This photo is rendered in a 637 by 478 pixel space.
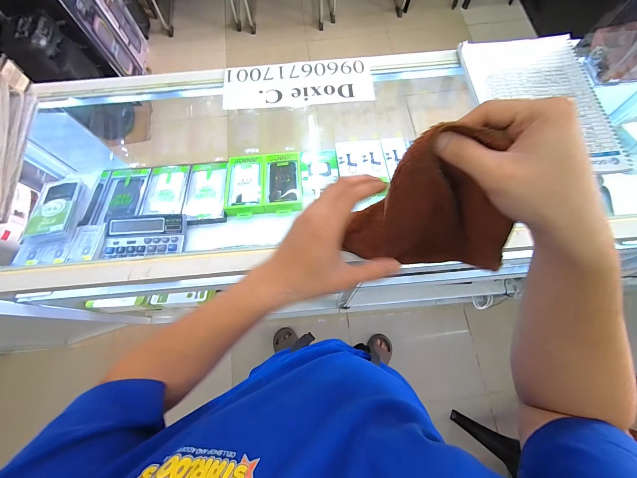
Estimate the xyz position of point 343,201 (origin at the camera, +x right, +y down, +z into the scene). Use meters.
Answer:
(0.025, -0.038, 0.280)

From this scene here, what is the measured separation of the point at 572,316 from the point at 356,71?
1.674 feet

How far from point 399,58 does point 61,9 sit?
5.864 feet

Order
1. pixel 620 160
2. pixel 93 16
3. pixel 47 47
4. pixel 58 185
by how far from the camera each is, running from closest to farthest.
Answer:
pixel 620 160 < pixel 58 185 < pixel 47 47 < pixel 93 16

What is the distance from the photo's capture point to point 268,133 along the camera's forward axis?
807 millimetres

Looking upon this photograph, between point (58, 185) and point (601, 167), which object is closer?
point (601, 167)

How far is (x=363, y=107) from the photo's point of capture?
79.5 centimetres

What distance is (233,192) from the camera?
28.78 inches

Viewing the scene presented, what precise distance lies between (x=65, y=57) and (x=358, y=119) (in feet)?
5.44

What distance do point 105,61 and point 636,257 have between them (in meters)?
2.44

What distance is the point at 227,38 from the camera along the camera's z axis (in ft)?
7.19

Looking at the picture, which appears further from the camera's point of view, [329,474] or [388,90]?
[388,90]

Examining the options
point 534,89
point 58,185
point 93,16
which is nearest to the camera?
point 534,89

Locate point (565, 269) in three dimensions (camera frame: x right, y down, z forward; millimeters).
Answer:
(202, 25, 229)

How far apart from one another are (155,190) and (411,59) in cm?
69.9

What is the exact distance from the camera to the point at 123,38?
5.959 feet

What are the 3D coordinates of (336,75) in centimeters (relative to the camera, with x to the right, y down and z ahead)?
(3.5, -31.3, 53.5)

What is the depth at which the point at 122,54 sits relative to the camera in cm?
177.9

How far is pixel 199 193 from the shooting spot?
753mm

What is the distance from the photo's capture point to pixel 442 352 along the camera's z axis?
1395 millimetres

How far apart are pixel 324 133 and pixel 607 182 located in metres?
0.79

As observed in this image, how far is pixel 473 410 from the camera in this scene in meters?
1.22

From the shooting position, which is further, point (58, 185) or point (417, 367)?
point (417, 367)
